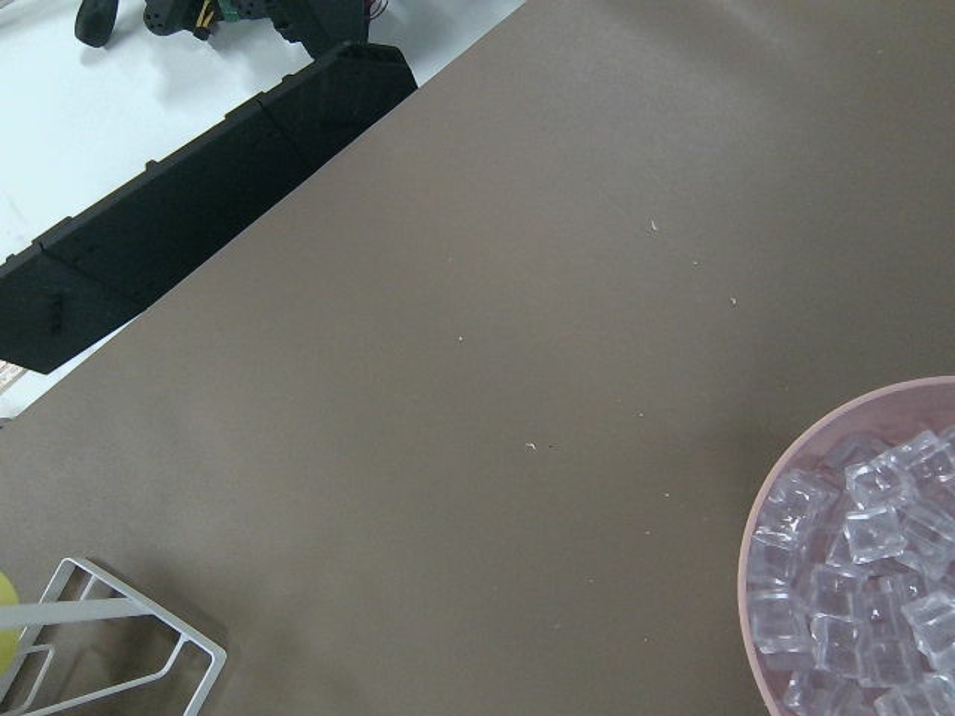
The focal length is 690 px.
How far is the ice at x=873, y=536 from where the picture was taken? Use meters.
It's roughly 0.333 meters from the lens.
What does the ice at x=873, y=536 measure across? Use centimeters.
I'd estimate 2.5 centimeters.
